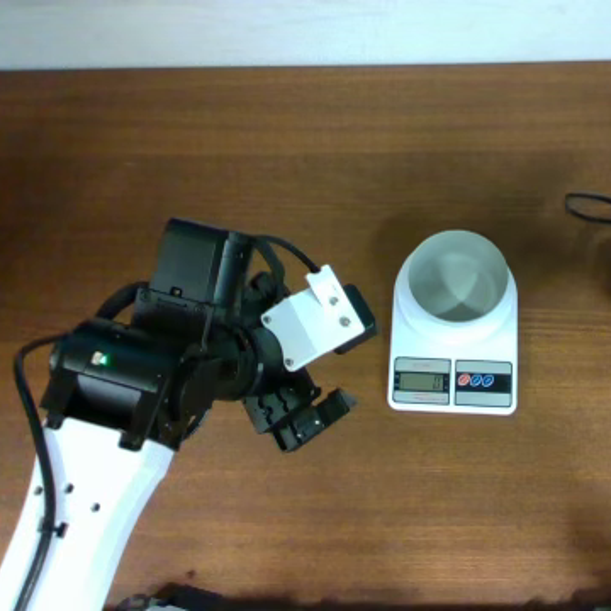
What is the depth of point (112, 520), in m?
0.43
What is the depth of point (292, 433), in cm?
62.2
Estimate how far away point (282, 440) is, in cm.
62.6
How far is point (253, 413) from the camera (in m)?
0.62
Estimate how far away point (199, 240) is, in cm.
49.8
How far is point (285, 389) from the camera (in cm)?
60.3
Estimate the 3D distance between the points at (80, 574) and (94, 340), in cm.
13.0
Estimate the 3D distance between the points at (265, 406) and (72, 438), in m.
0.19
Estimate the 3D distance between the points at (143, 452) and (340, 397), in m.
0.20
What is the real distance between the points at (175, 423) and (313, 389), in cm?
14.1
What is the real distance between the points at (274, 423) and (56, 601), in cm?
22.4
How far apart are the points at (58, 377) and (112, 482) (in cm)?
7.0
